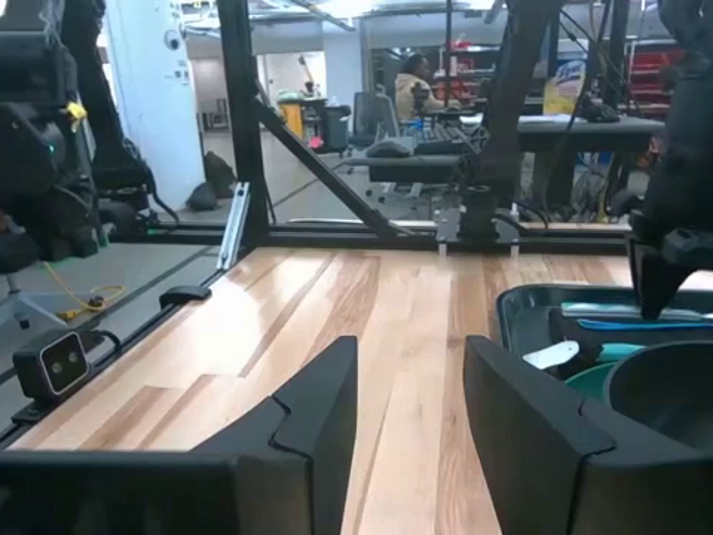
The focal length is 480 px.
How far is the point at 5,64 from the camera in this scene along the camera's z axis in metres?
0.395

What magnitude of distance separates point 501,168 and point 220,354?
0.458 meters

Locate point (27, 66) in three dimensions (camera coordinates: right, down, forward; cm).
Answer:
(-26.9, -16.5, 39.7)

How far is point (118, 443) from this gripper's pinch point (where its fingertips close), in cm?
32.9

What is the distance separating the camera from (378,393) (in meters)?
0.408

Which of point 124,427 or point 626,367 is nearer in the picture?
point 626,367

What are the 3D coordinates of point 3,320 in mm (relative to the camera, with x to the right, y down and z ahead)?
(-1670, 250, 2294)

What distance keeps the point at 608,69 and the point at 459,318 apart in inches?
49.84

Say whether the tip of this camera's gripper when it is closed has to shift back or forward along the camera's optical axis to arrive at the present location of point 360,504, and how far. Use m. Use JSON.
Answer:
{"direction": "forward", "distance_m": 0.187}

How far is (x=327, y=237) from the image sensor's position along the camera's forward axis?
31.47 inches

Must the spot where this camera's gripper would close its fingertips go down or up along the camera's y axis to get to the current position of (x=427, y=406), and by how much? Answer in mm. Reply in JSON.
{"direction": "down", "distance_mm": 92}

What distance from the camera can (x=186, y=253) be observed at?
343.3 centimetres

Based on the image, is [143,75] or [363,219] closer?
[363,219]

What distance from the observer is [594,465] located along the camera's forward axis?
0.183 feet

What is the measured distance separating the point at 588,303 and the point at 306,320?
1.057ft

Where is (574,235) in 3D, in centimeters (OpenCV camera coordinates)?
(34.7, -5.1, 76.5)

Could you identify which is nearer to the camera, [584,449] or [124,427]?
[584,449]

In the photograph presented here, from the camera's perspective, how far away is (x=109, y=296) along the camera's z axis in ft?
8.978

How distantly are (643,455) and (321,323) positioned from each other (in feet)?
1.612

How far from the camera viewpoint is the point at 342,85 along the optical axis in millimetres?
4415

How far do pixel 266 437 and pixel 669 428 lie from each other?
1.039 feet

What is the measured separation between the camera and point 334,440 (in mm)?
75

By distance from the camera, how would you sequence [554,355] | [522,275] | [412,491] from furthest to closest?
[522,275] > [554,355] > [412,491]

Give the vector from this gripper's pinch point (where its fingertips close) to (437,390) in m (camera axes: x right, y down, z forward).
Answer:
(0.057, 0.085, 0.301)

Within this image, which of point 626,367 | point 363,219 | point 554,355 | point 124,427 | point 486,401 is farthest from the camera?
point 363,219

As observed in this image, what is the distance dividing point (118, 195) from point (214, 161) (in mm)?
4355

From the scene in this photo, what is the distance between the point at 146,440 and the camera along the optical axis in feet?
1.178
